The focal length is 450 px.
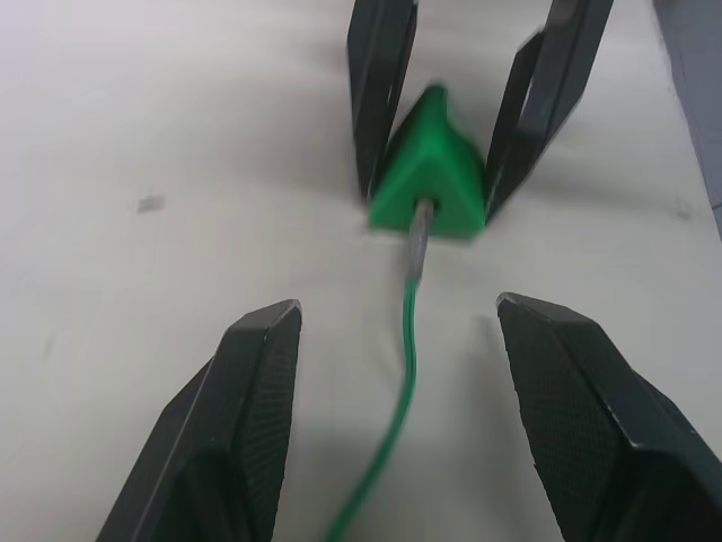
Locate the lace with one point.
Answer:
[408, 328]

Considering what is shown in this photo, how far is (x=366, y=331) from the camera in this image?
0.338ft

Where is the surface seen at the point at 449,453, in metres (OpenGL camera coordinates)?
(0.017, -0.037, -0.089)

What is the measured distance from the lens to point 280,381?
75 mm

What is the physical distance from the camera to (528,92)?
0.328 feet

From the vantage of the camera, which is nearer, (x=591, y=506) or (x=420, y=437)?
(x=591, y=506)

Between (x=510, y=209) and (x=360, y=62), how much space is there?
57 mm

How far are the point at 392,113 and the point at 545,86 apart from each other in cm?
3.6

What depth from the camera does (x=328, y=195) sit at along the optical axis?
0.124 metres

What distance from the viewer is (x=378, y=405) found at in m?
0.094

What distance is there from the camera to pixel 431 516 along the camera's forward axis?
8.2 centimetres

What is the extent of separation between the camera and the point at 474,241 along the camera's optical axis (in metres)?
0.121

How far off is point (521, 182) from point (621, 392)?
2.37 inches

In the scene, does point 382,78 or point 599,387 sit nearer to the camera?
point 599,387

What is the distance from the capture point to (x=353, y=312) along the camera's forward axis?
10.6 centimetres

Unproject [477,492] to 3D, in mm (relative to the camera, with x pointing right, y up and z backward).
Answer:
(22, -42, -84)

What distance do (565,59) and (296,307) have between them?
80 millimetres

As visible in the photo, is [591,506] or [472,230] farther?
[472,230]
